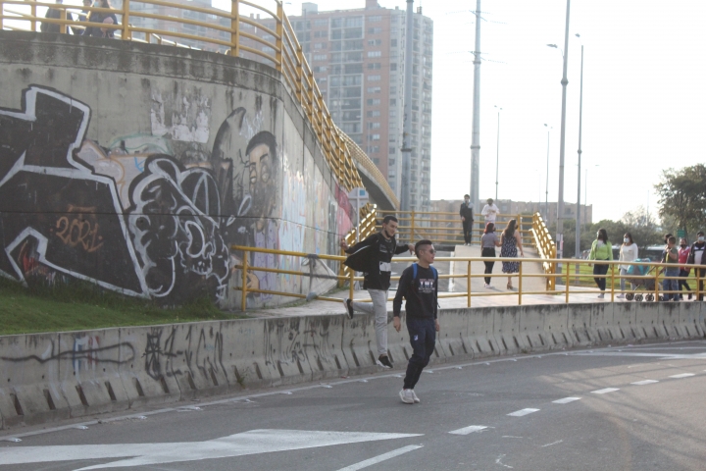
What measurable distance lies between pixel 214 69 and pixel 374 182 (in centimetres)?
3519

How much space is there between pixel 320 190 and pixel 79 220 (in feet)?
28.0

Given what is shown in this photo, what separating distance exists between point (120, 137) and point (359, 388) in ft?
18.3

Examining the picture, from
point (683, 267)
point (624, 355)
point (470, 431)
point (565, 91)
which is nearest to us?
point (470, 431)

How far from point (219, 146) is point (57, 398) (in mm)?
6598

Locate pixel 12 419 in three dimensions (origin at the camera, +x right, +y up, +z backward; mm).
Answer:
(-3172, -1712, -8344)

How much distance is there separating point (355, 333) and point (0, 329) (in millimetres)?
5079

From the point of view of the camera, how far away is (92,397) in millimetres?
9180

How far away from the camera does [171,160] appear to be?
1416 centimetres

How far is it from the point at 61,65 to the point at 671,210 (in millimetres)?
57701

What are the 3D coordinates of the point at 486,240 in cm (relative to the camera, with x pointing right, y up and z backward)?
(342, -14, -2291)

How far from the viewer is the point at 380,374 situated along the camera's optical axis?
12.9 metres

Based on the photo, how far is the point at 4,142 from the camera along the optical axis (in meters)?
13.3

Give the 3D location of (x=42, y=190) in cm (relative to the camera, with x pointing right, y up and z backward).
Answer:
(-465, 67, -1341)

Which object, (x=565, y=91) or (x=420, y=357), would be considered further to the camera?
(x=565, y=91)

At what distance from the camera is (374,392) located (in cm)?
1091

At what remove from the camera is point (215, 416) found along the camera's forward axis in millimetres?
9133

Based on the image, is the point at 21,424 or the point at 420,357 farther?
the point at 420,357

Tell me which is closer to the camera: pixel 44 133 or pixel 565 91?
pixel 44 133

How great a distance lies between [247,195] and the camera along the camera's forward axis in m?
15.1

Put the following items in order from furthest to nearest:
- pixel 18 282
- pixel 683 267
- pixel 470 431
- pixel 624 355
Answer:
pixel 683 267
pixel 624 355
pixel 18 282
pixel 470 431

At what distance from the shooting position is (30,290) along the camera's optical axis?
13242 mm

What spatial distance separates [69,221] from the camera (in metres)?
13.6
